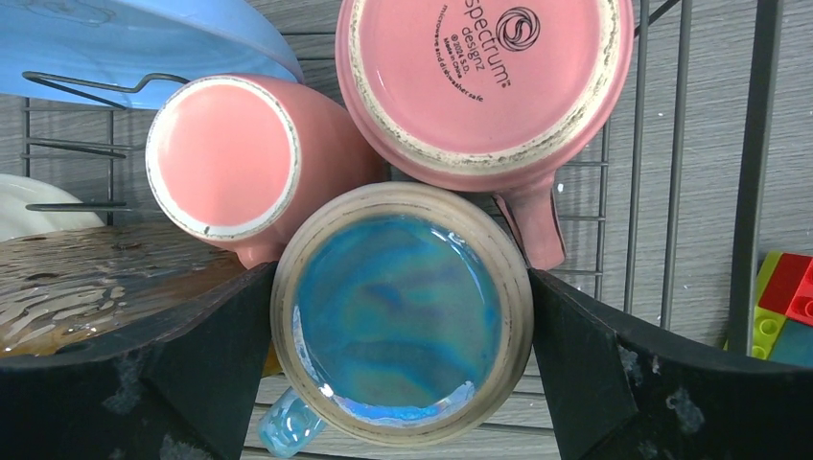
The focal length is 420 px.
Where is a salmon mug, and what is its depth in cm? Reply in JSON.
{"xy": [261, 150], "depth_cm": 14.2}
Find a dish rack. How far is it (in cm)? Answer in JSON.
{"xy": [111, 152], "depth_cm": 27.8}
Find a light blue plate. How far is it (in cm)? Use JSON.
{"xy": [105, 42], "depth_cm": 20.2}
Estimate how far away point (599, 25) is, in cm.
11.3
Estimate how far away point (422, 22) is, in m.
0.121
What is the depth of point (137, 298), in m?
0.157
